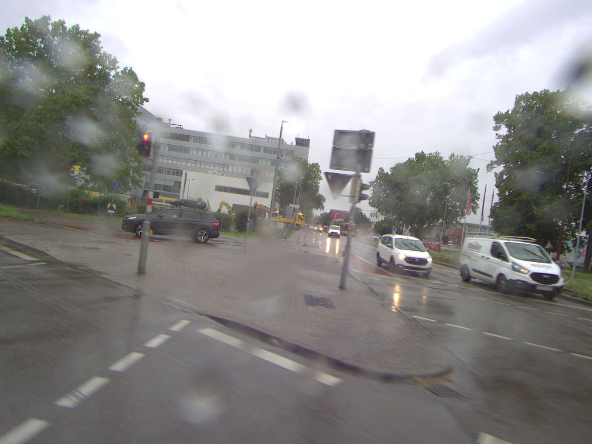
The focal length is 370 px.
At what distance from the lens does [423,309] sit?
852 cm

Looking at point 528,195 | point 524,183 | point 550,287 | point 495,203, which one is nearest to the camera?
point 550,287

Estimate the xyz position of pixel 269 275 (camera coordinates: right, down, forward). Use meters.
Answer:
(-0.77, 1.51, 10.71)

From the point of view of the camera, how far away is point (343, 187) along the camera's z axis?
34.0 ft

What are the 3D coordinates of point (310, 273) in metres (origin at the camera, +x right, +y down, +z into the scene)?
(0.52, 1.70, 12.46)

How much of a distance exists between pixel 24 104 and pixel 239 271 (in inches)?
1220

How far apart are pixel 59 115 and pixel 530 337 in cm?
3427

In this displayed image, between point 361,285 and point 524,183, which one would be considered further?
point 524,183

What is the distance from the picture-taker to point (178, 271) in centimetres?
937

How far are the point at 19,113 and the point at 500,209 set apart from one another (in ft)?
187

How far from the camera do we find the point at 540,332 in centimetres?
738

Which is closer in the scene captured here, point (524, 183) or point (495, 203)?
point (524, 183)

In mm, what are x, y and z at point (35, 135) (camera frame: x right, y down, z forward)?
(-21013, -6718, 30718)

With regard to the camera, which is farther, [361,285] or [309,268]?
[309,268]

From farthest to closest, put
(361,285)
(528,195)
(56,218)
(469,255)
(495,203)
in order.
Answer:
(495,203) → (528,195) → (56,218) → (469,255) → (361,285)

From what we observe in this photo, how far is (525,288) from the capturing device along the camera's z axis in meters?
12.2

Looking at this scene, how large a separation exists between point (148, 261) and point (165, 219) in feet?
26.8

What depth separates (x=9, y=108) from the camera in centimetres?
3376

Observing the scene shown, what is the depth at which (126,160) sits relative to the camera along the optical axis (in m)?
34.7

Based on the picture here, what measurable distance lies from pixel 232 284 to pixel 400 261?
926cm

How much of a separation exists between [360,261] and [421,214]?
59.2 metres

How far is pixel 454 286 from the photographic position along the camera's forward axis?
13378 millimetres

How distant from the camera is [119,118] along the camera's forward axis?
110 feet
